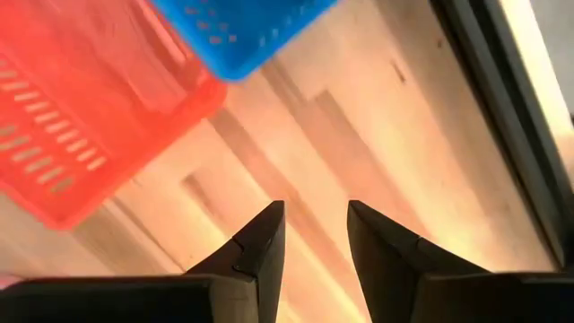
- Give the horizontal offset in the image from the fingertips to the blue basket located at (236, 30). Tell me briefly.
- 0.031 m left, more or less.
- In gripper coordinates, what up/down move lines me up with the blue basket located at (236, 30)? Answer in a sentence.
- Shift 0.063 m up.
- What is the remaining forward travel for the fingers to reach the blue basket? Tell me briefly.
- Approximately 0.020 m.
